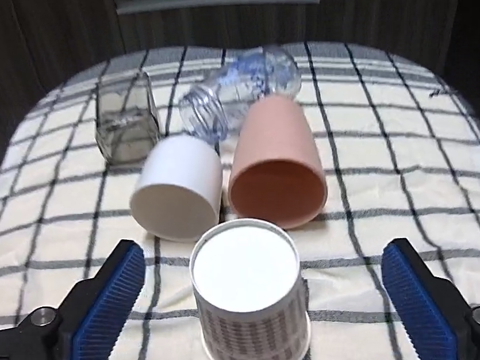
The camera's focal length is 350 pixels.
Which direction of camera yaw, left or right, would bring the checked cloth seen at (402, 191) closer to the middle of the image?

Right

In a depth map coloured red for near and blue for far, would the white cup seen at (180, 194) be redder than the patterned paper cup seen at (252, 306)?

No

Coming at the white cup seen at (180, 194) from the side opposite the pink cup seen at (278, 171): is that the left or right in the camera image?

Left

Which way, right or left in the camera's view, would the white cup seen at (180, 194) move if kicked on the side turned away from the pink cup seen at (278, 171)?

Right

